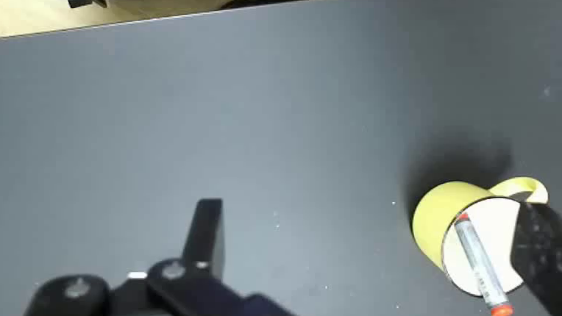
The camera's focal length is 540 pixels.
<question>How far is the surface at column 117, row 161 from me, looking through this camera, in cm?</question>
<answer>~51 cm</answer>
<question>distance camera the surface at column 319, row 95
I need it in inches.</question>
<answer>~21 in</answer>
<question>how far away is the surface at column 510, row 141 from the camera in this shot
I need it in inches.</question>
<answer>~22 in</answer>
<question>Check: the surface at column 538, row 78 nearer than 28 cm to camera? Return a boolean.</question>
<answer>False</answer>
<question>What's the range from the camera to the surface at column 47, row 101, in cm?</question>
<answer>~49 cm</answer>
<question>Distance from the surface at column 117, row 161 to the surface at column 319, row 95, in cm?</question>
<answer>~20 cm</answer>
